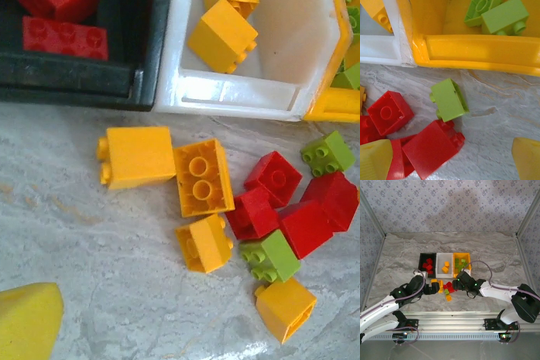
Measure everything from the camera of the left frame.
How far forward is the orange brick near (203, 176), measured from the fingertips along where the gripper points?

5 in

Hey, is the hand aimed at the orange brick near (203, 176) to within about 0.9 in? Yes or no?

yes

